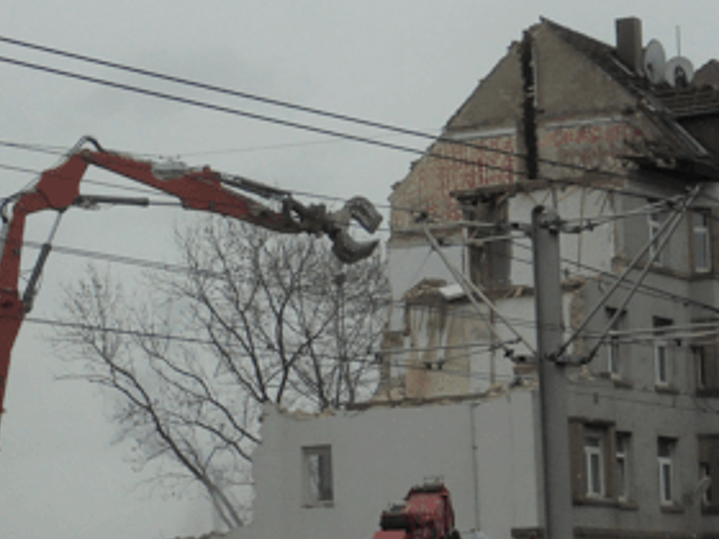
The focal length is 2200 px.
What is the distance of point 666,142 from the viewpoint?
5753 centimetres

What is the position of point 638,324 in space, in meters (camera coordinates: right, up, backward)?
(6.92, -1.37, -54.48)

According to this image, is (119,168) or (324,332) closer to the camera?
(119,168)

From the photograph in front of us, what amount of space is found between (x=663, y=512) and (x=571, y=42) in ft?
45.6

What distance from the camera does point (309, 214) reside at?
34.3 meters

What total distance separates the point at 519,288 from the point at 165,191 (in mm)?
16603

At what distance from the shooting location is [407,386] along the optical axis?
56.2m

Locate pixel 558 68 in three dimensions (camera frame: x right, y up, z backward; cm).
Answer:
(546, 552, -6026)

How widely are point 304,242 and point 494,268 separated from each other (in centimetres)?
737

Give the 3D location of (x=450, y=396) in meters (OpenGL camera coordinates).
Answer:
(2.20, -3.07, -52.98)

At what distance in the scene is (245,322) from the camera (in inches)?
2409

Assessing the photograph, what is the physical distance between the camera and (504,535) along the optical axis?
166 feet

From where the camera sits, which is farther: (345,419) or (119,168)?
(345,419)

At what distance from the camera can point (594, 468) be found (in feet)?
172

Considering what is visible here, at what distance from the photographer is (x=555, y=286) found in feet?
76.7

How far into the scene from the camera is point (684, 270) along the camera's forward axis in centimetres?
5700

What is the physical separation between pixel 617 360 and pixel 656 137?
22.4 feet

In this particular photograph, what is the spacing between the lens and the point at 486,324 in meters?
54.5

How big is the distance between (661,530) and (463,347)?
6.71m

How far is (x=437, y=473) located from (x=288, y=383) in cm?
1032

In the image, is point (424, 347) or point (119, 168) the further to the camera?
point (424, 347)
